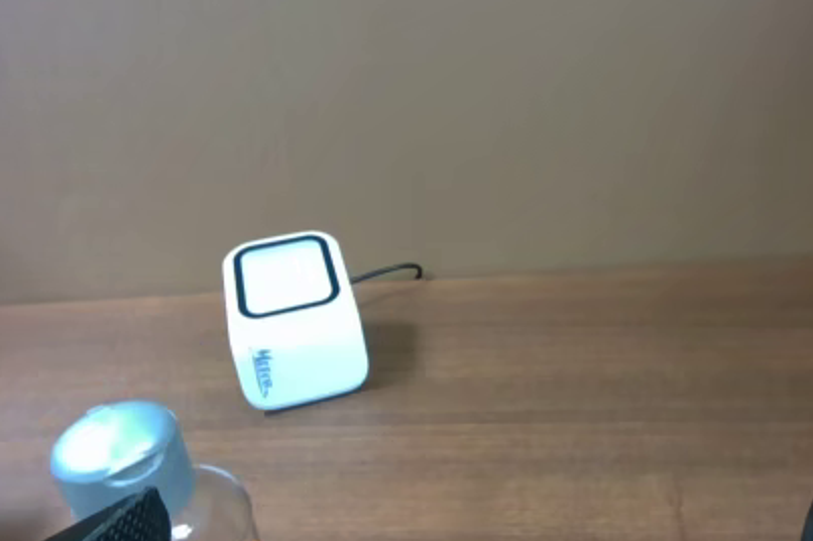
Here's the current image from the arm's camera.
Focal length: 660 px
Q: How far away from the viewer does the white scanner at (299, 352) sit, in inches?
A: approx. 17.7 in
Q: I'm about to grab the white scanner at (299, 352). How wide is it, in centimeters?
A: approx. 8.7 cm
